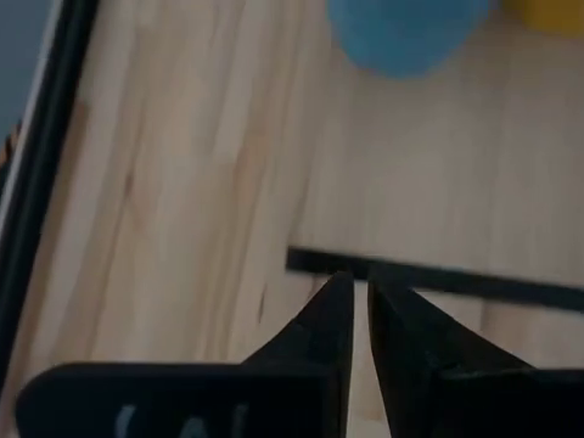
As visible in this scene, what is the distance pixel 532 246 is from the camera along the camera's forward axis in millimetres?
173

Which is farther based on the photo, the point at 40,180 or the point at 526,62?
the point at 40,180

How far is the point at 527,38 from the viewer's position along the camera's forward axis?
183mm

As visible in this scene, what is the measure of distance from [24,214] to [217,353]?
7.65 inches

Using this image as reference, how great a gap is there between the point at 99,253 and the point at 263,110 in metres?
0.185

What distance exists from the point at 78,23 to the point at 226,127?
0.528 ft

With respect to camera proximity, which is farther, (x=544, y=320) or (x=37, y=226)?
(x=37, y=226)

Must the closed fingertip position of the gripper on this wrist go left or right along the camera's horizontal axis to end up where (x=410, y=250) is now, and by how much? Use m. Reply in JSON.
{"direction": "right", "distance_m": 0.033}

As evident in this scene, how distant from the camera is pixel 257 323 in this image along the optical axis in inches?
12.91

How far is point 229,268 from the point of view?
33.6 centimetres

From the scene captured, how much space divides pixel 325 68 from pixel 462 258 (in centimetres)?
23.0

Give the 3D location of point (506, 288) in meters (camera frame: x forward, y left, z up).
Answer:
(0.175, -0.101, -0.033)

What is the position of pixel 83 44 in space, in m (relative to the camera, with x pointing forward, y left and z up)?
(0.370, 0.185, 0.156)

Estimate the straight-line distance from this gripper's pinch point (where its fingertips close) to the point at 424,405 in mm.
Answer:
47

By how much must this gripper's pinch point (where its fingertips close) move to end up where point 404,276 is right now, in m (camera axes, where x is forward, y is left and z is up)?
(0.071, -0.032, -0.007)

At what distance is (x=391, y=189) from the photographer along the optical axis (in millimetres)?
178

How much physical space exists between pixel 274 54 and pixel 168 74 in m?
0.094

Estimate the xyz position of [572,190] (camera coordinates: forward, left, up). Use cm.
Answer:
(17.5, -13.4, 1.4)

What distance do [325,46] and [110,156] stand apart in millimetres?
209

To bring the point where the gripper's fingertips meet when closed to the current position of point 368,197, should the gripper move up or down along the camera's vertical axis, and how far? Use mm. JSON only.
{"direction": "up", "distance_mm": 30}

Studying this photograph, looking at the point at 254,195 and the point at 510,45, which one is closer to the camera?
the point at 510,45

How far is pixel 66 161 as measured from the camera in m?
0.357

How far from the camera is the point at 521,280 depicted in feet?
0.568

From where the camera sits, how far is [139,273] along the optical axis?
343 mm

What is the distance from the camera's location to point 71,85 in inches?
14.24
